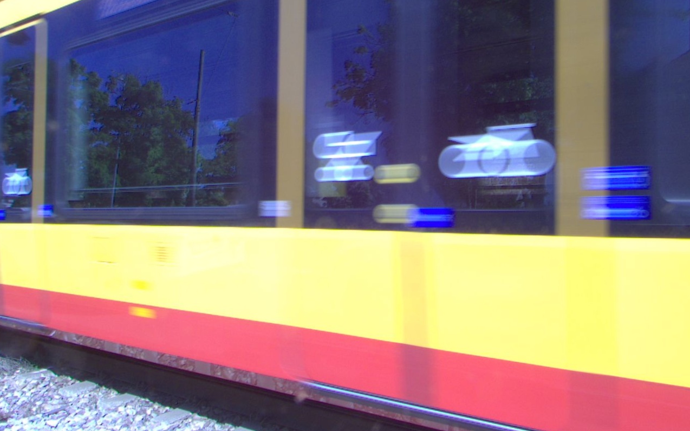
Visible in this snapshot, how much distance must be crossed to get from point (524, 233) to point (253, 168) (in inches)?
59.2

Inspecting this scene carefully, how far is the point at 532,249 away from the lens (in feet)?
6.85

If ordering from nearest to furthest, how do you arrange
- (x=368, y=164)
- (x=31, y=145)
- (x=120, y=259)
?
(x=368, y=164)
(x=120, y=259)
(x=31, y=145)

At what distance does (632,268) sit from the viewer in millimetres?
2002

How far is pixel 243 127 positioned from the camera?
2.92 meters

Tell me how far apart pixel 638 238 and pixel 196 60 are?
2.97 meters

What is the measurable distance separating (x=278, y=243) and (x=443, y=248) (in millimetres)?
951

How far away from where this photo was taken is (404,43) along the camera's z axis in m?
2.36

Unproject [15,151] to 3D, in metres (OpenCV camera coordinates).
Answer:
(-3.02, -0.57, 5.09)

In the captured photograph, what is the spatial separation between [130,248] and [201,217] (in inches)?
31.0

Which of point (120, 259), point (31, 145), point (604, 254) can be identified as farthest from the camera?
point (31, 145)

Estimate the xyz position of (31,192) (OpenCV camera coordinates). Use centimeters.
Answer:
(-303, -22, 537)

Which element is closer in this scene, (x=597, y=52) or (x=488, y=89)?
(x=597, y=52)

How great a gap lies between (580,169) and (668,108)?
14.5 inches

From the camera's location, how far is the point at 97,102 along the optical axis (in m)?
7.71

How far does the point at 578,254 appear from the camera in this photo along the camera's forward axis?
1.99 metres

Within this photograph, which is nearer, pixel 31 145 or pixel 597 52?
pixel 597 52

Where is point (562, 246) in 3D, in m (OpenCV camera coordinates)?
(0.85, 0.12, 2.02)

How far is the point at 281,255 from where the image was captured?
9.34 feet

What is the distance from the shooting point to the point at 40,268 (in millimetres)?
4393

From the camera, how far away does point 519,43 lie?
214 cm

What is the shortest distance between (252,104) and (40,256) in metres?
2.47

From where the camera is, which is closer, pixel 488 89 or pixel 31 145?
pixel 488 89
